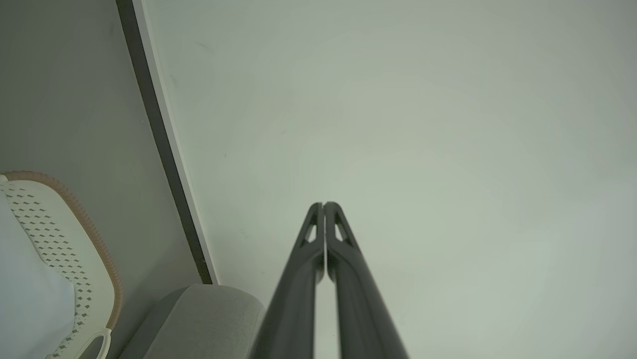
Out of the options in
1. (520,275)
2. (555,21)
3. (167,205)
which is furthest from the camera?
(520,275)

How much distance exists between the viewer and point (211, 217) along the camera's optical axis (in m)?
0.814

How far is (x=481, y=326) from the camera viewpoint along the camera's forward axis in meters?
1.034

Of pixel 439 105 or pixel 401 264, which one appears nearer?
pixel 439 105

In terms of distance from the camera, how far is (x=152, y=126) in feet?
2.176

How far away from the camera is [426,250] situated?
83.8 cm

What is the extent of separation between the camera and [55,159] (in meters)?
0.426

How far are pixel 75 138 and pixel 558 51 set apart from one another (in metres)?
1.064

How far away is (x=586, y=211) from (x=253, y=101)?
3.463 feet

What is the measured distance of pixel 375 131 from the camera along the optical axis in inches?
25.49

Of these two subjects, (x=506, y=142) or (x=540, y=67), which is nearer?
(x=540, y=67)

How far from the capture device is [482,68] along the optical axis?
0.558 m

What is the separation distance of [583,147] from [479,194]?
0.286 meters

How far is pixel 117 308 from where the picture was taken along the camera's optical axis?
397 mm

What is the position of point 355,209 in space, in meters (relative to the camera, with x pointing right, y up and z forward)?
(0.114, -0.058, 0.772)

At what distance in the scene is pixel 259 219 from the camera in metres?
0.809

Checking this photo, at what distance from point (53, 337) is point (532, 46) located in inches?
42.64

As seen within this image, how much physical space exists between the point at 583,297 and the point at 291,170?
1269 millimetres

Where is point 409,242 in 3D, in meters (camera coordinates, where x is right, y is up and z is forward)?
(0.307, -0.174, 0.825)

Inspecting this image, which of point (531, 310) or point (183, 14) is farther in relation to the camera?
point (531, 310)

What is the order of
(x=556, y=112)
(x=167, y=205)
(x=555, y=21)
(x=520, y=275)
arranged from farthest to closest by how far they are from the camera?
(x=520, y=275) > (x=167, y=205) > (x=556, y=112) > (x=555, y=21)

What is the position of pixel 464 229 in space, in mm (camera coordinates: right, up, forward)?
(475, -126, 785)

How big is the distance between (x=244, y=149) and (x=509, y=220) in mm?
847
